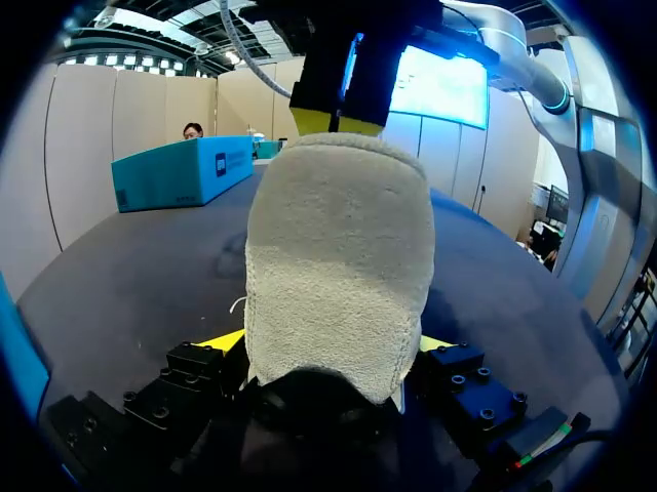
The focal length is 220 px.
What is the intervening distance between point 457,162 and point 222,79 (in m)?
2.959

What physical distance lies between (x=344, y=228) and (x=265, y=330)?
1.74 inches

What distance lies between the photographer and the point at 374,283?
65 mm

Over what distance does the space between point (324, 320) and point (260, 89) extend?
276.2cm

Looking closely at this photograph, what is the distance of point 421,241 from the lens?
6.5 cm

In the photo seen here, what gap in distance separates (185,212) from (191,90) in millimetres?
2630

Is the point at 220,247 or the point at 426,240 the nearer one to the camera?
the point at 426,240

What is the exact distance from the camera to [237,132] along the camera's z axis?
7.202 ft

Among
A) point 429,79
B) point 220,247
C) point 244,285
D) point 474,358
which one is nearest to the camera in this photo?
point 474,358

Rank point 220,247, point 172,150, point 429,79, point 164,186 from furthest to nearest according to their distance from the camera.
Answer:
point 429,79, point 164,186, point 172,150, point 220,247

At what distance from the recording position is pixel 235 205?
15.32 inches

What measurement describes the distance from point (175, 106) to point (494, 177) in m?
3.674

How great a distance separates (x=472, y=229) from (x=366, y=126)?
15.19 inches

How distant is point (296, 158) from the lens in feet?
0.208

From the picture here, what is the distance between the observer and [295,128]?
2.085 meters

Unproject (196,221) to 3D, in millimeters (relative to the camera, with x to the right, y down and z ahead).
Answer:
(-216, -49, 313)

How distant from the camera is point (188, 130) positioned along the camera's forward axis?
1477 mm

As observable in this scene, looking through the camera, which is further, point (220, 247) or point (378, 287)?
point (220, 247)

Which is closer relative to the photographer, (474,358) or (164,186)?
(474,358)

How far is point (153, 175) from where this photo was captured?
0.338m

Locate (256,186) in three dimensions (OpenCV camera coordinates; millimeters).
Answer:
(-188, -174, 540)

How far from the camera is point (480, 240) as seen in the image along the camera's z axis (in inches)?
12.32

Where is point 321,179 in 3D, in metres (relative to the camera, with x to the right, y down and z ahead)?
(-0.001, -0.021, 0.062)
